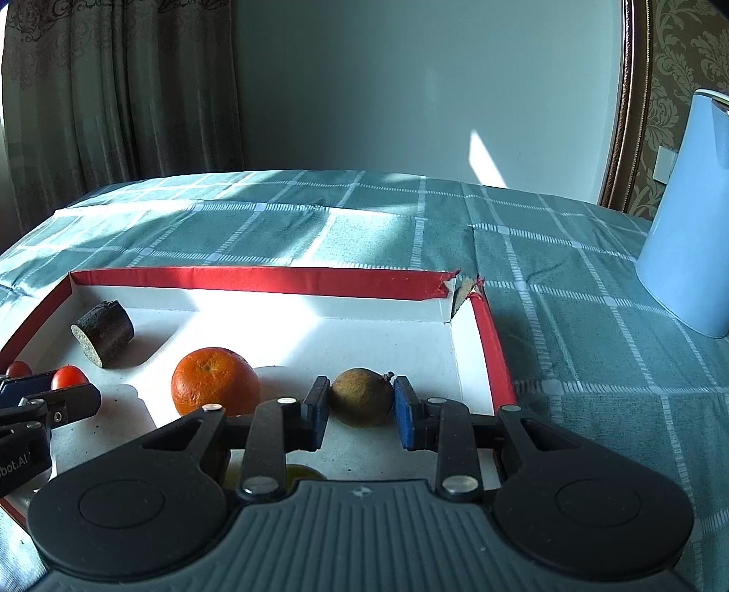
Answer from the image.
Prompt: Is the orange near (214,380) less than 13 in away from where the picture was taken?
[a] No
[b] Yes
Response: b

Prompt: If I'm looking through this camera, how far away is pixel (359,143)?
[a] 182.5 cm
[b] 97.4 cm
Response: b

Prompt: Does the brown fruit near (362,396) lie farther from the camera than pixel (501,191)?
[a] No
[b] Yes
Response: a

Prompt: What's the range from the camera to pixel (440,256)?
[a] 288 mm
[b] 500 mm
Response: a

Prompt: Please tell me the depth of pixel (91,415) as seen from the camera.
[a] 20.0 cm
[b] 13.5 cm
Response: b

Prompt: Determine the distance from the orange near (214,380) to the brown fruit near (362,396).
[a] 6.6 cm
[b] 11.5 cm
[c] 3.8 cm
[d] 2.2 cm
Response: a

